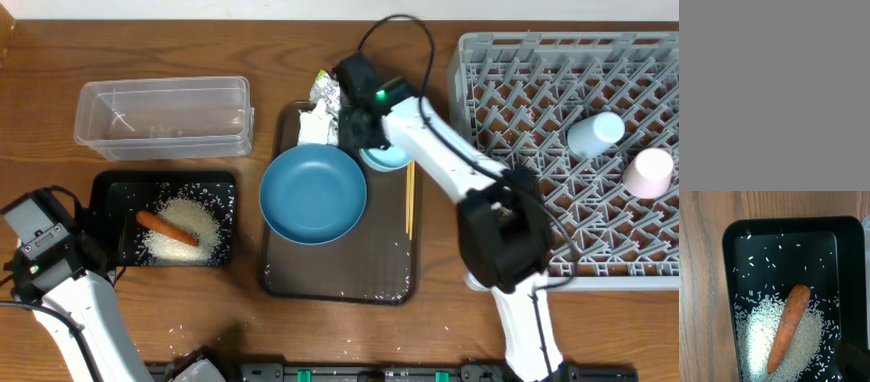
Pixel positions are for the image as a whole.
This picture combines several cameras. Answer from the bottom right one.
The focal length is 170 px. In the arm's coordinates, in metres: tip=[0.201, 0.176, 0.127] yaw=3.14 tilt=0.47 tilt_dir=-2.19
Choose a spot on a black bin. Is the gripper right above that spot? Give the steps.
Black bin: pixel (793, 225)
Going straight down, the gripper lands at: (722, 304)
Offset right in the image ≈ 0.089 m
Offset up in the image ≈ 0.102 m
Image right, in the arm's axes = (cos(yaw), sin(yaw)) = (cos(3.14), sin(3.14)) = (-1.000, 0.002)
Image up, in the arm's axes = (-sin(yaw), cos(yaw)) = (-0.002, -1.000)
Move = offset right · image right + offset up · image up = 0.089 · (-1.000, 0.002) + 0.102 · (-0.002, -1.000) = (-0.089, -0.102) m
Target = tip + move = (0.201, 0.176) + (-0.089, -0.102) = (0.112, 0.074) m
Length of the move = √((-0.089)² + (-0.102)²) = 0.135 m
Lined up (within 0.02 m)? 0.135 ≥ 0.02, so no
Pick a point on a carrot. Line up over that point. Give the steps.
Carrot: pixel (788, 325)
Going straight down, the gripper lands at: (722, 304)
Offset right in the image ≈ 0.084 m
Offset up in the image ≈ -0.028 m
Image right, in the arm's axes = (cos(yaw), sin(yaw)) = (cos(3.14), sin(3.14)) = (-1.000, 0.002)
Image up, in the arm's axes = (-sin(yaw), cos(yaw)) = (-0.002, -1.000)
Move = offset right · image right + offset up · image up = 0.084 · (-1.000, 0.002) + (-0.028) · (-0.002, -1.000) = (-0.084, 0.028) m
Target = tip + move = (0.201, 0.176) + (-0.084, 0.028) = (0.117, 0.204) m
Length of the move = √((-0.084)² + 0.028²) = 0.089 m
Lined up to begin with (within 0.02 m)? 0.089 ≥ 0.02, so no
